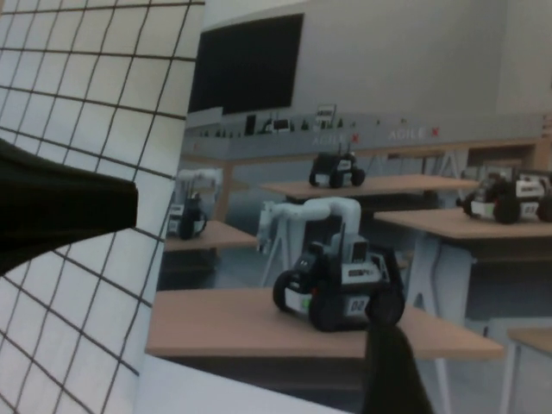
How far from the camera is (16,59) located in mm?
526

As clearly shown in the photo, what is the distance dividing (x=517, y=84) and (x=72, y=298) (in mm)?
316

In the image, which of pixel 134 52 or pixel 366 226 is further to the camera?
pixel 134 52

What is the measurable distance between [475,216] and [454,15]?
9.4cm

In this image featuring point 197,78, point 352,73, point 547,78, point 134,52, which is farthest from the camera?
point 134,52

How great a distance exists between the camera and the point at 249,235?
279 millimetres

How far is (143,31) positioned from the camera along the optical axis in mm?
400

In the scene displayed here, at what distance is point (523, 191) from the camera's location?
0.205 meters

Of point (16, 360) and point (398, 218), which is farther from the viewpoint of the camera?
point (16, 360)

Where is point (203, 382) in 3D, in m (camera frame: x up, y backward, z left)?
(-0.087, -0.279, 0.038)

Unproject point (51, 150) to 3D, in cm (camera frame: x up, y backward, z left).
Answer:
(5.8, -44.7, 18.9)

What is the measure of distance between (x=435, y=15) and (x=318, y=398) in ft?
0.602

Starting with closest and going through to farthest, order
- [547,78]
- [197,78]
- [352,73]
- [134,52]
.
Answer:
1. [547,78]
2. [352,73]
3. [197,78]
4. [134,52]

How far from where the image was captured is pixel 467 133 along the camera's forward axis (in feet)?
0.730

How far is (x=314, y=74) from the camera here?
0.278 meters

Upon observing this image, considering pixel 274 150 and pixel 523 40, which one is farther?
pixel 274 150

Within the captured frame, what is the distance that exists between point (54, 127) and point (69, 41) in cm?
8.0

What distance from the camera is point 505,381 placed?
0.639ft

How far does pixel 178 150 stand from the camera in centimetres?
34.5

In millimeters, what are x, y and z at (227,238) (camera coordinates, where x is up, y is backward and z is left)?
(-11, -287, 26)

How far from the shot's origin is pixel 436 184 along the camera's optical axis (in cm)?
22.4

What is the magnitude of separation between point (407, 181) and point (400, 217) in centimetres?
1.7

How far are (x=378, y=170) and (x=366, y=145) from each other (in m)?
0.015
